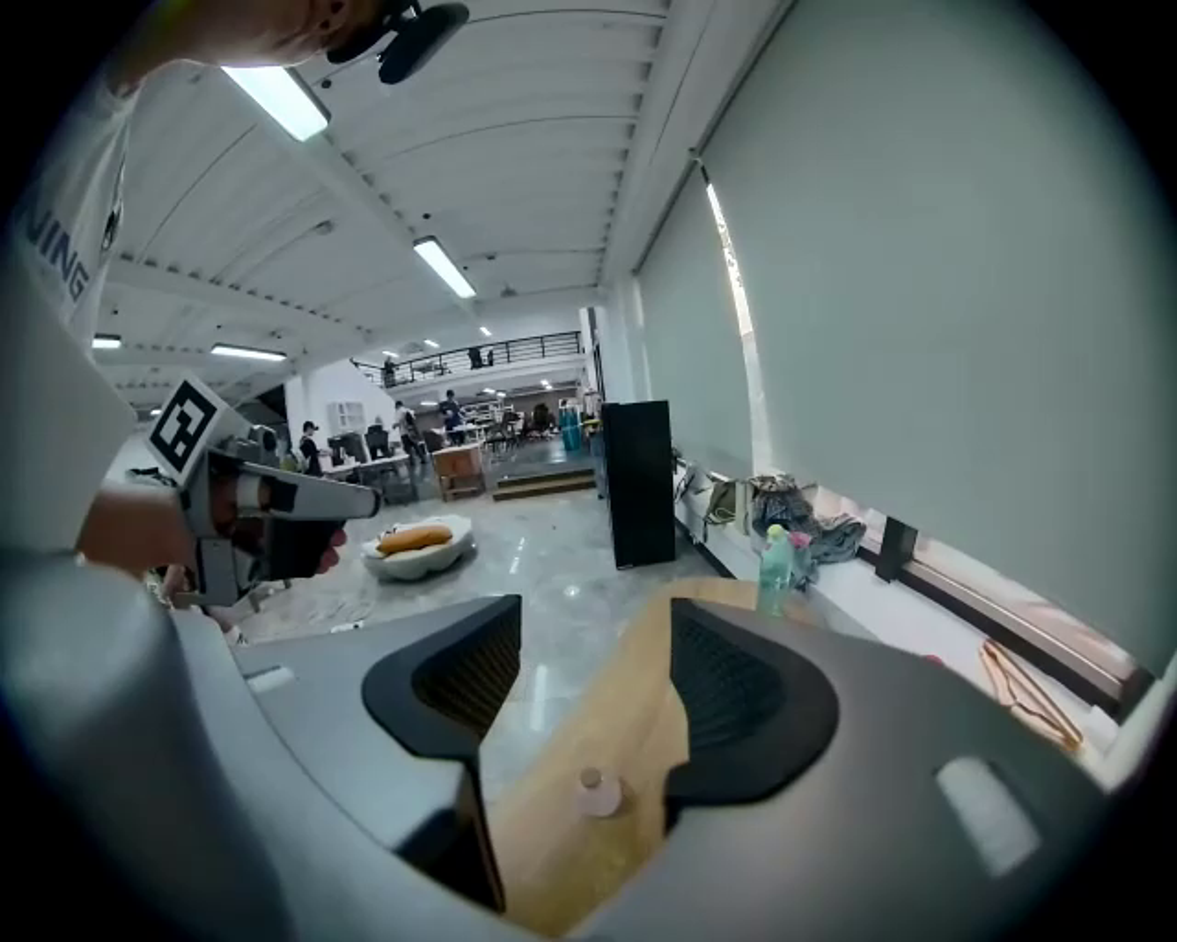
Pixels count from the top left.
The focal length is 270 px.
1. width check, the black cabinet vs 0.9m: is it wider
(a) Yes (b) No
b
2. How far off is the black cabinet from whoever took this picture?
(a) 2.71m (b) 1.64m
b
